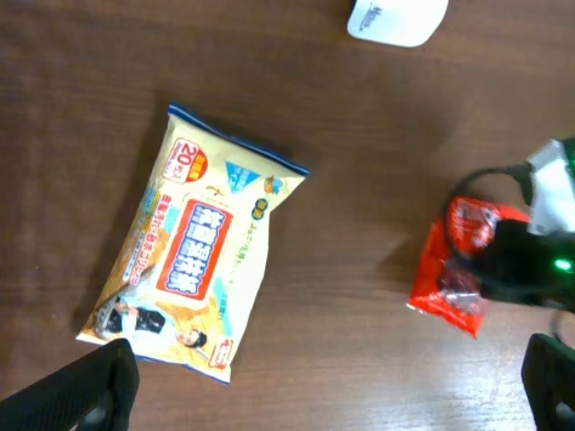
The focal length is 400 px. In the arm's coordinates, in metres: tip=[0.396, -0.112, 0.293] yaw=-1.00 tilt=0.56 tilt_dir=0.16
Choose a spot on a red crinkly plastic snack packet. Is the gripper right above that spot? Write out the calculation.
Red crinkly plastic snack packet: pixel (446, 298)
Where the gripper would land: (258, 269)
Error right in the image ≈ 0.187 m
Error up in the image ≈ -0.029 m
Image right, in the arm's axes = (cos(yaw), sin(yaw)) = (cos(-1.00), sin(-1.00)) = (0.540, -0.841)
Image up, in the arm's axes = (-sin(yaw), cos(yaw)) = (0.841, 0.540)
Move = error right × image right + error up × image up = 0.187 × (0.540, -0.841) + (-0.029) × (0.841, 0.540) = (0.077, -0.173) m
Goal = tip + move = (0.396, -0.112) + (0.077, -0.173) = (0.473, -0.285) m
Length of the move = √(0.077² + (-0.173)²) = 0.189 m
Lined up (within 0.02 m)? 0.189 ≥ 0.02, so no
